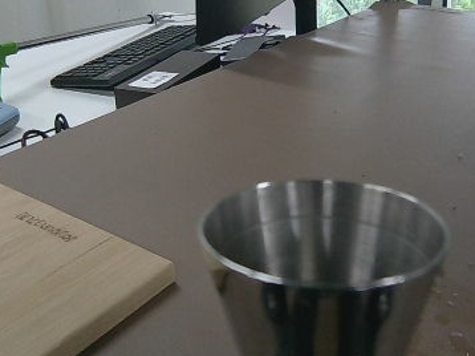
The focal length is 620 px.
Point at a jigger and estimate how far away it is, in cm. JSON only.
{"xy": [324, 267], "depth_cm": 17.9}
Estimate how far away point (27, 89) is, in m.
1.164
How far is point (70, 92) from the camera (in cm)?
114.3
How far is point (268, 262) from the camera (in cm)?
17.7
